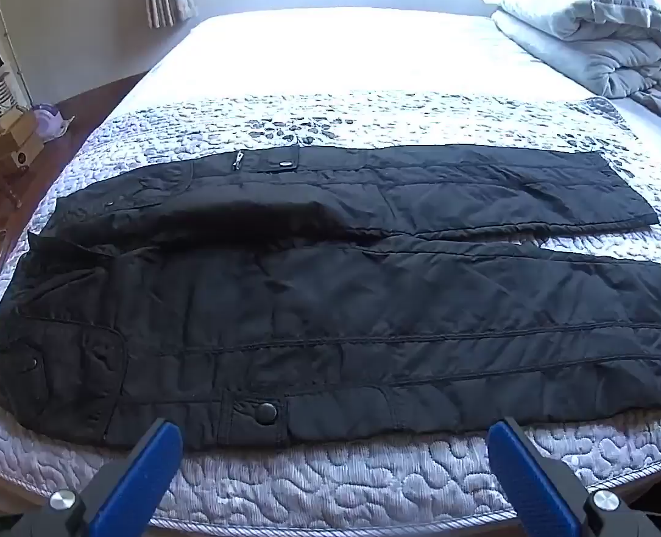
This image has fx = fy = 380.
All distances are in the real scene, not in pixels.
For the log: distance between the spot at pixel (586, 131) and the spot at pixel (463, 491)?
78.5 cm.
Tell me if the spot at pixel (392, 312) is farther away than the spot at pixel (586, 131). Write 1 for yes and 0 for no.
0
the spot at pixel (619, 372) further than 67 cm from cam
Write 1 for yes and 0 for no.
0
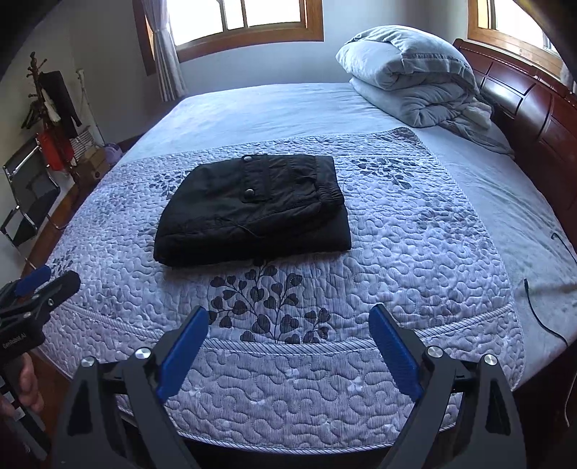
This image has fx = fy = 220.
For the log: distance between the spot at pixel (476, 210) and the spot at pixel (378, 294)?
37.8 cm.
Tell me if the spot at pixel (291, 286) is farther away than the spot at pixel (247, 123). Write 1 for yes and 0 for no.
0
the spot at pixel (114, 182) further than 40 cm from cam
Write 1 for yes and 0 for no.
1
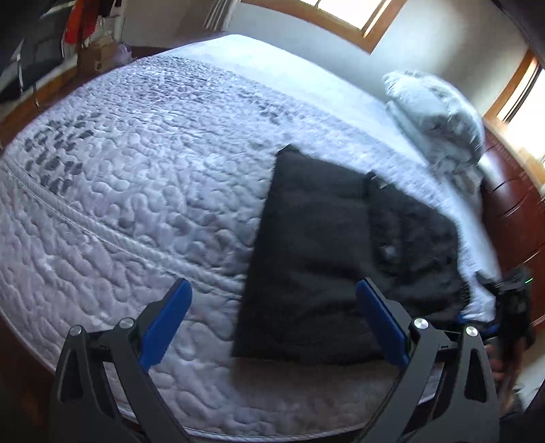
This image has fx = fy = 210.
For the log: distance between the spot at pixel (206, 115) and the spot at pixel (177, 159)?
15.8 cm.
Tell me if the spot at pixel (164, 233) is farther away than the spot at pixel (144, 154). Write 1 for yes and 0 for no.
0
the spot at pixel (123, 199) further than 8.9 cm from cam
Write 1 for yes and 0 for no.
1
